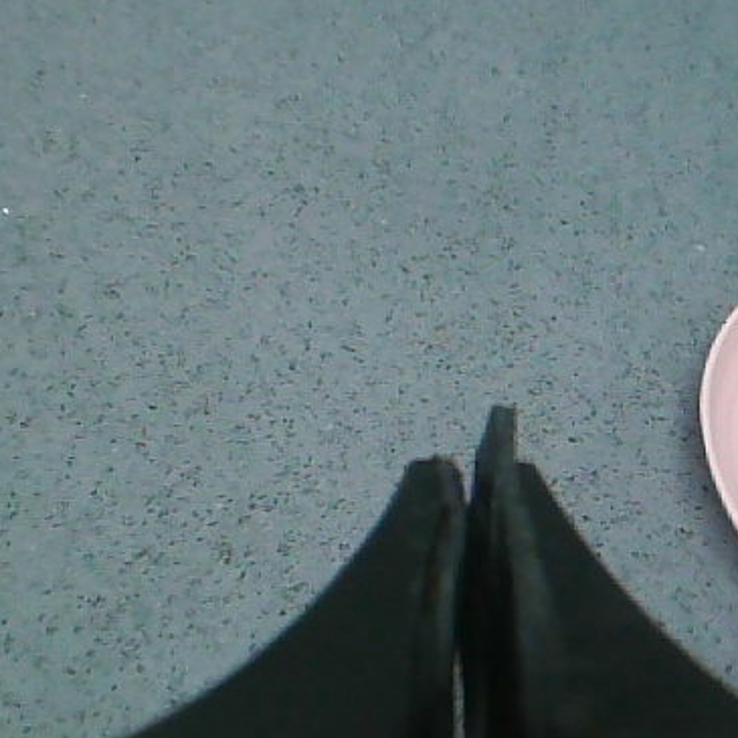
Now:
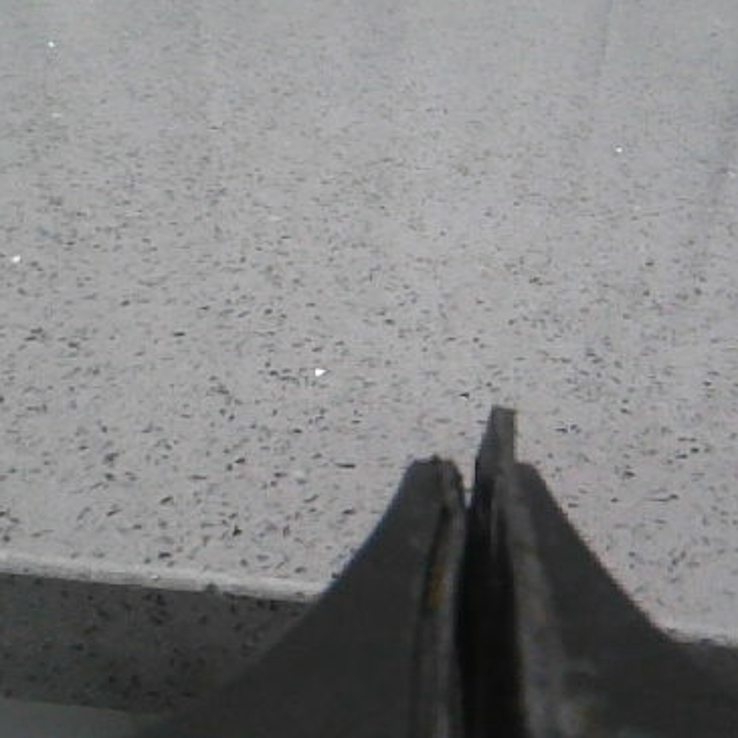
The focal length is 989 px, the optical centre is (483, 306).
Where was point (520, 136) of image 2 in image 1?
[286, 438]
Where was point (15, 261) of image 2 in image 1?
out of view
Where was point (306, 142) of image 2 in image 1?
[50, 529]
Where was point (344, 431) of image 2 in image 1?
out of view
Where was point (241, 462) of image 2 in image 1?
out of view
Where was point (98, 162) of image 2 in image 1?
out of view
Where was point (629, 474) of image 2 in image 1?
out of view
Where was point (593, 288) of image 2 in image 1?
out of view
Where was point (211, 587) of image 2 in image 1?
out of view
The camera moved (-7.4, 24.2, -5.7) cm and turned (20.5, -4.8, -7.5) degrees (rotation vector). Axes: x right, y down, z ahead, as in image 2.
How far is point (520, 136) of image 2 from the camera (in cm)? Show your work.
Same point in image 1: (286, 438)
Lens distortion: small
Without the rotation = (286, 438) rotated by (-20.5, 4.8, 7.5) degrees = (312, 802)
Disparity in y = 802 - 136 = 666 px
Pixels from centre = 802 - 306 = 496 px
Depth = (focal length * move down - pixels from centre * move ahead) / disparity = (989 * 24.2 - 496 * (-5.7)) / 666 = (23933.8 - (-2827.2)) / 666 = 26761 / 666 = 40.2 cm
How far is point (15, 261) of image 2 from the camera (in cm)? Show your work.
Same point in image 1: out of view, so can't triangulate
Depth ~ 27.7 cm
